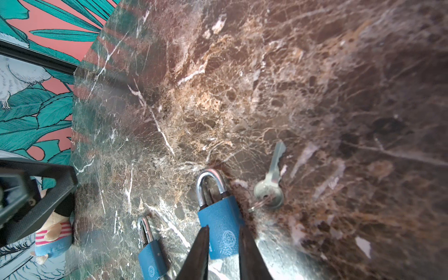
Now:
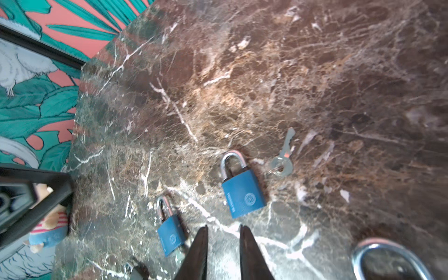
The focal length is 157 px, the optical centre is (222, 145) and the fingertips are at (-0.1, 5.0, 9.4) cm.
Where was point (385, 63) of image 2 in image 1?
[433, 28]
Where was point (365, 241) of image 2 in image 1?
out of view
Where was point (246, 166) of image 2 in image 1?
[225, 191]
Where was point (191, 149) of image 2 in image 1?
[168, 163]
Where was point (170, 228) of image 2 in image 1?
[149, 257]
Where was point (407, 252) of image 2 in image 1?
out of view
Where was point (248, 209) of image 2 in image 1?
[227, 251]
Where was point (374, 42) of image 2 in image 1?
out of view
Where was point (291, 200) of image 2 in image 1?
[284, 242]
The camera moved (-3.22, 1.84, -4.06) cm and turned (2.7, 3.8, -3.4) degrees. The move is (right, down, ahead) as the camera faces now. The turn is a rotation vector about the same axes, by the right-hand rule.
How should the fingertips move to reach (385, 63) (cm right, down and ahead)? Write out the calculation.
In image 1: (433, 28)
Lens distortion: small
Without the rotation = (433, 28) rotated by (-2.7, -3.8, 3.4) degrees = (406, 59)
Disparity in x = 406 - 385 = 21 px
Pixels from centre = 406 - 222 = 184 px
Depth = (focal length * move right - pixels from centre * move ahead) / disparity = (157 * (-3.22) - 184 * (-4.06)) / 21 = (-505.54 - (-747.04)) / 21 = 241.5 / 21 = 11.5 cm
Right of the camera ~ 12.0 cm
Down from the camera ~ -5.7 cm
Offset = (right, down, depth) - fingertips = (12.0, -5.7, 11.5) - (-0.1, 5.0, 9.4) = (12.1, -10.7, 2.1) cm
If I closed now, would that point be between the fingertips? no
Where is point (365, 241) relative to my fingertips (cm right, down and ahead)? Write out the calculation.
In image 1: out of view, so can't triangulate
Estimated depth ~ 10.4 cm
Right of the camera ~ 9.6 cm
Down from the camera ~ 6.0 cm
Offset = (right, down, depth) - fingertips = (9.6, 6.0, 10.4) - (-0.1, 5.0, 9.4) = (9.7, 1.0, 1.0) cm
If I closed now, would that point be between the fingertips? no
